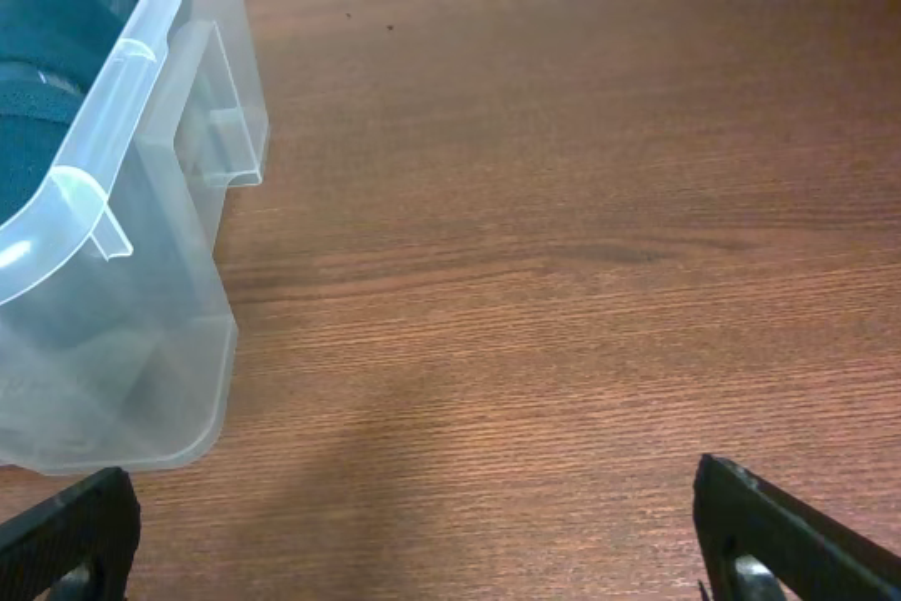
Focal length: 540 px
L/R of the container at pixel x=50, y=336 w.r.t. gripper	left
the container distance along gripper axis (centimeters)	5.5
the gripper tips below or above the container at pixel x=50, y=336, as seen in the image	below
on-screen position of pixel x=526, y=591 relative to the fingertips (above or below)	below
